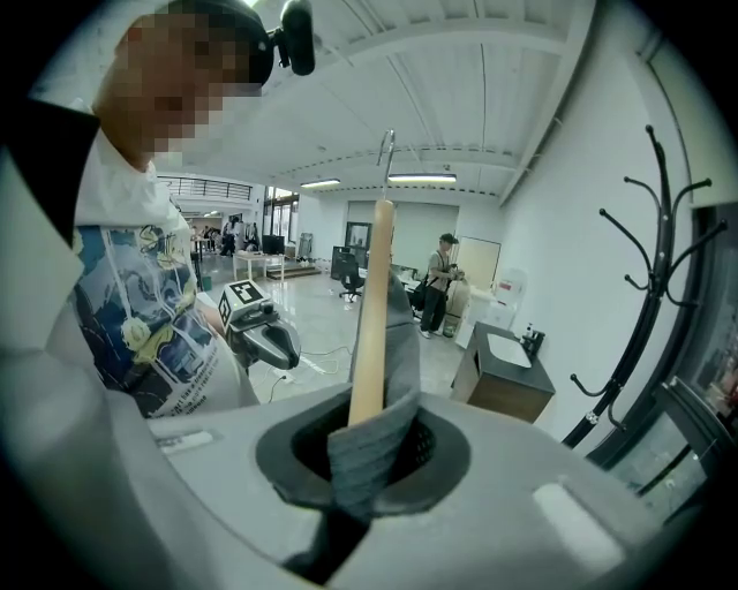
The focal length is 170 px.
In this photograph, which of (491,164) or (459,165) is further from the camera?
(459,165)

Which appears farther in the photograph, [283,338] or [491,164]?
[491,164]

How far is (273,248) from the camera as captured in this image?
3.974 metres

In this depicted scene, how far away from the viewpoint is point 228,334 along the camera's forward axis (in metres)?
0.272

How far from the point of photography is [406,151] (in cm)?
243.8

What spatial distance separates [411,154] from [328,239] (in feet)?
11.900

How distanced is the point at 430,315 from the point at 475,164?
2.529 meters

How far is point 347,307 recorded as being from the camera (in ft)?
11.115

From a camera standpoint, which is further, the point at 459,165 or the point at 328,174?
the point at 328,174

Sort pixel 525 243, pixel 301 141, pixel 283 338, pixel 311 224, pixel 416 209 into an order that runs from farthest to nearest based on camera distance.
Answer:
pixel 311 224 → pixel 416 209 → pixel 301 141 → pixel 525 243 → pixel 283 338

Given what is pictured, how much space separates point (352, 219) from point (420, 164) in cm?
279.2

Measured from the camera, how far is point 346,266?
349.4 centimetres

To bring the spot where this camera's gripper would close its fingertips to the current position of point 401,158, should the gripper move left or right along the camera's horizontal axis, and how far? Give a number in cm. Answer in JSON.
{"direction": "right", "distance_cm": 53.1}

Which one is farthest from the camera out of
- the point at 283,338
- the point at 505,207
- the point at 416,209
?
the point at 416,209

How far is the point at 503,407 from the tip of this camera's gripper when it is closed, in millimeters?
1149

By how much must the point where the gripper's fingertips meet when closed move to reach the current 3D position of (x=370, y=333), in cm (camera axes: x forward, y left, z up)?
(-1.8, -0.7, 3.4)

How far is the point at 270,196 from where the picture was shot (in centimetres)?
484.0

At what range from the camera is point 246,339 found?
10.30 inches

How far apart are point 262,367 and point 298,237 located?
4.830 metres

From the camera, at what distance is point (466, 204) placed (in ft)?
12.152

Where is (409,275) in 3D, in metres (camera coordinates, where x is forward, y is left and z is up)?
(4.718, -1.063, 0.552)

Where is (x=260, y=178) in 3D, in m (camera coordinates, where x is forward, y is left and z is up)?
(3.773, 3.066, 3.255)

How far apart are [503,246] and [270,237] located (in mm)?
5414

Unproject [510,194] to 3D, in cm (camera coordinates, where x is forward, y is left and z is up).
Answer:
(278.7, -293.1, 215.5)

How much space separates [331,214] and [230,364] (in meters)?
5.716

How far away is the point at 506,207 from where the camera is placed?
3.076 m

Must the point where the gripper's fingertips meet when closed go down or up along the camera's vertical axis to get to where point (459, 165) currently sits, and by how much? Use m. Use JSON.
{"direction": "up", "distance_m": 2.412}
